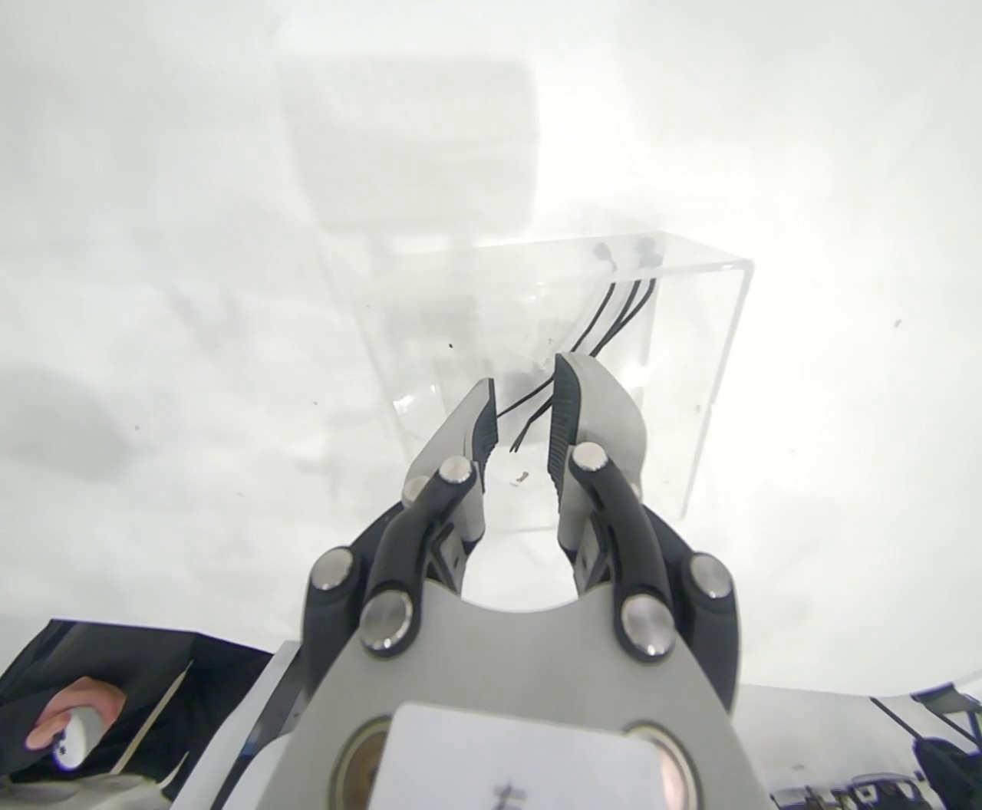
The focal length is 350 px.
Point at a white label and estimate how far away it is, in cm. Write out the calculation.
Position in the image: (445, 758)
Edge pixels: (383, 756), (658, 756)
Apparent size = 658 - 383 = 275 px
Real size ≈ 3.8 cm
Distance from the camera = focal length × real size / apparent size = 350 × 3.8 / 275 = 4.8 cm
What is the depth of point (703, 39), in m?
0.09
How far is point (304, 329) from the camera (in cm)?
12.6
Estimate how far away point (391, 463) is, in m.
0.16
